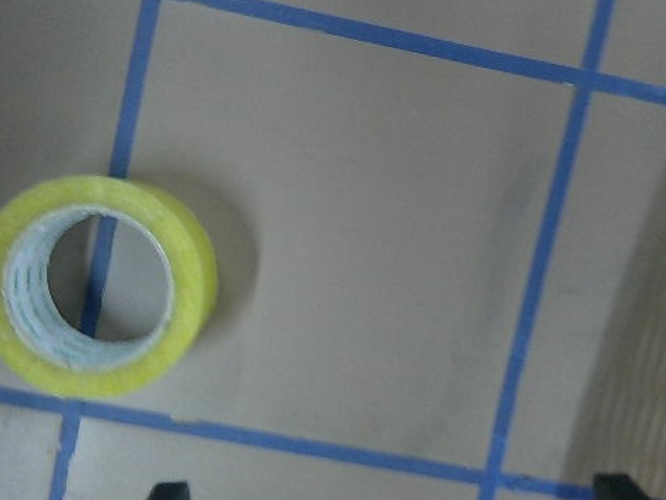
What's the distance from my viewpoint to pixel (528, 114) in metres?
0.368 m

What's the range from the camera to pixel (428, 61) in metres?
0.364 m

Depth to pixel (220, 182), please. Measure in metres.
0.367 m

Quick one: depth of pixel (284, 283) in metres?
0.372 m

Estimate how far pixel (284, 283) lies from pixel (333, 51) in the physical scene. Measure in metres.
0.131 m

